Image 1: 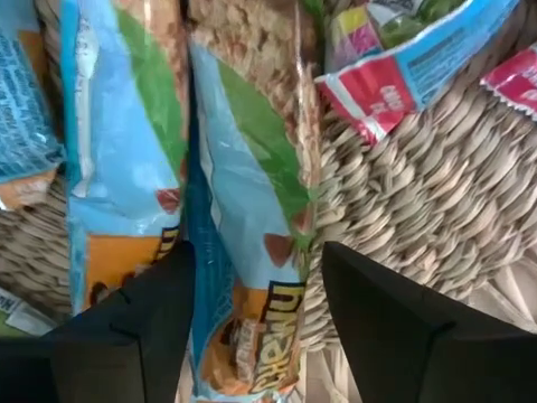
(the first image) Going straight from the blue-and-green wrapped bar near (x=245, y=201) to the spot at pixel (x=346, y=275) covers 3.1 cm.
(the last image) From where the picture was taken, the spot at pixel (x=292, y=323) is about 9.4 cm away.
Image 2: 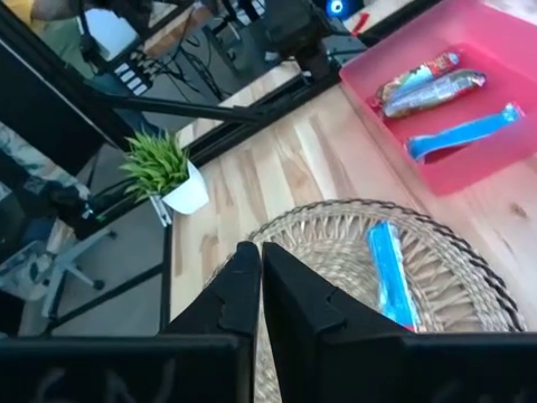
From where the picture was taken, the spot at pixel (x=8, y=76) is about 252.7 cm away.
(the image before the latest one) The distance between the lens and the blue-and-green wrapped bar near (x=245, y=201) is 8.6 cm.
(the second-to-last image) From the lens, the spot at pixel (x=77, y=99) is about 7.7 cm away.
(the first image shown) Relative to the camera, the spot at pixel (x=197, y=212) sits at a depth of 9.6 cm.
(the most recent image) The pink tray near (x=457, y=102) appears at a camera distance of 49.4 cm.
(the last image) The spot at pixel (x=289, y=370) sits 7.9 cm from the camera.
